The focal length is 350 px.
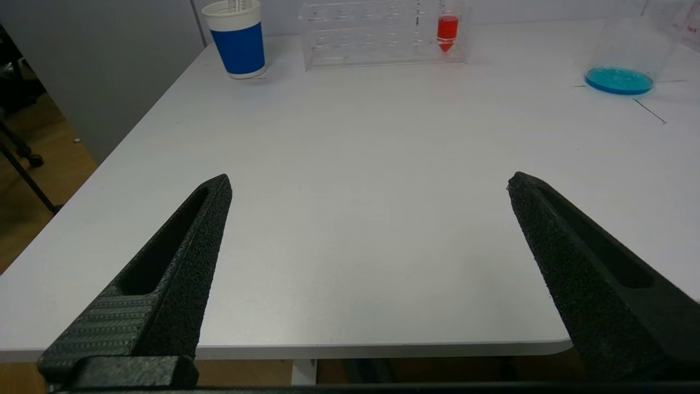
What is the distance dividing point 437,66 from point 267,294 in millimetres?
422

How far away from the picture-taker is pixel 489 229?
286mm

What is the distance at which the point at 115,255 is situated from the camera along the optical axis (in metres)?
0.291

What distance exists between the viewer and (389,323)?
0.231 metres

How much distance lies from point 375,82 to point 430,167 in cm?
20.2

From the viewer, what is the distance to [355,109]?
0.444 metres

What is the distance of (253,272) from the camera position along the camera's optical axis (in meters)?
0.270

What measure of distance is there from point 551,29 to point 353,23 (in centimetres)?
34.8

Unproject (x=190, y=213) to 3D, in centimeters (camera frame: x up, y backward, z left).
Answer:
(-0.5, -9.9, 4.4)

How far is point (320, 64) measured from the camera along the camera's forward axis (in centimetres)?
55.1

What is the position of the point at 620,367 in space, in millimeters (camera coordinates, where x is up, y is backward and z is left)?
(-34, -70, -55)

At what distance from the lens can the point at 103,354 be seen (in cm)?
6.2

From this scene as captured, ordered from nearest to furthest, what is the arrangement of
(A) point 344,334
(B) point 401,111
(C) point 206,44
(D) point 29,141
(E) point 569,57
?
(A) point 344,334 → (B) point 401,111 → (E) point 569,57 → (C) point 206,44 → (D) point 29,141

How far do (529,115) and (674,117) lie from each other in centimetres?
15.1

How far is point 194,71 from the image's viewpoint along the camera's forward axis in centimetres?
57.7

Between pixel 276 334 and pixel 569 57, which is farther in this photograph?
pixel 569 57

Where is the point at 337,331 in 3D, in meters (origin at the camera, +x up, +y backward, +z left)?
(-0.089, -0.228, 0.006)

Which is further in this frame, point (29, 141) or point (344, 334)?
point (29, 141)

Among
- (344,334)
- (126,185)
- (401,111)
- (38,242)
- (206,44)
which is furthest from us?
(206,44)

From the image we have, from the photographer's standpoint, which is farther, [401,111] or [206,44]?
[206,44]

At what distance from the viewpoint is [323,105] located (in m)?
0.457

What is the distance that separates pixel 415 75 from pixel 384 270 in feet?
1.110

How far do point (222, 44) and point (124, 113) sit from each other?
53.0 centimetres
